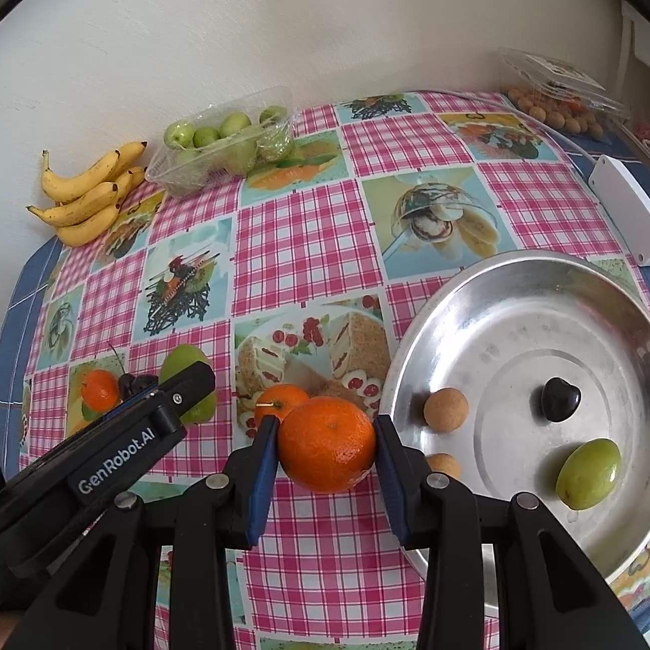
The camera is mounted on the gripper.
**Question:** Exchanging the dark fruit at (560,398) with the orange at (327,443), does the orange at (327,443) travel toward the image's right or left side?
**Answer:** right

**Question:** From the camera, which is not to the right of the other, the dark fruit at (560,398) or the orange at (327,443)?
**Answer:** the orange

